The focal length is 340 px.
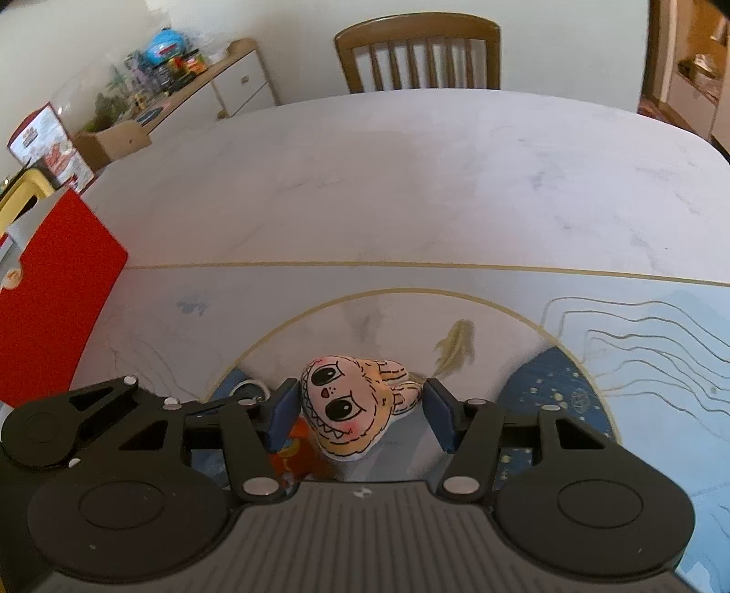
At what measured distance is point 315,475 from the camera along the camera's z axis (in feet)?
0.506

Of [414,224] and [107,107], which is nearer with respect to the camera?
[414,224]

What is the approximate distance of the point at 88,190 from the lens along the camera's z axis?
0.515 meters

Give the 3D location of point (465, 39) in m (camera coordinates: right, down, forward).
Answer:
(0.273, -0.702, 0.669)

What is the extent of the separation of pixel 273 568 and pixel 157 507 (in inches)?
0.95

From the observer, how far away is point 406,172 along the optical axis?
0.900 ft

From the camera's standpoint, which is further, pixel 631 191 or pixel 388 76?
pixel 388 76

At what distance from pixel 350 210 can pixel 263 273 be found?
0.083 m

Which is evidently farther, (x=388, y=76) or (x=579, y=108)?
(x=388, y=76)

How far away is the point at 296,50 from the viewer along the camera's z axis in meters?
0.859

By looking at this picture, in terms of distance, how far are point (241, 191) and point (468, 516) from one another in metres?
0.338

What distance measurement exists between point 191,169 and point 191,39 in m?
0.849

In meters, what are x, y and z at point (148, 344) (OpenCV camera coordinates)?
(-0.168, 0.031, 0.230)

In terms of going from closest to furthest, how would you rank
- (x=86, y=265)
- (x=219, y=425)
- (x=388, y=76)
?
1. (x=219, y=425)
2. (x=86, y=265)
3. (x=388, y=76)

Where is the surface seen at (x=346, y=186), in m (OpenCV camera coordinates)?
(-0.014, -0.101, 0.280)

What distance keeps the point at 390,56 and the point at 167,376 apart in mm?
957

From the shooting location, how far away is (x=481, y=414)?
0.087 metres

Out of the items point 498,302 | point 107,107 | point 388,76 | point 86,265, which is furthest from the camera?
point 388,76

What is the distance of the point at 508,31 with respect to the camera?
2.255ft

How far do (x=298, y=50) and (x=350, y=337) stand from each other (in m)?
1.083

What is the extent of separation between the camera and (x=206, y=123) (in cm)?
70.8

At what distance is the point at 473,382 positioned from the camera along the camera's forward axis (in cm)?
16.7

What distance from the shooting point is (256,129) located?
0.402 meters
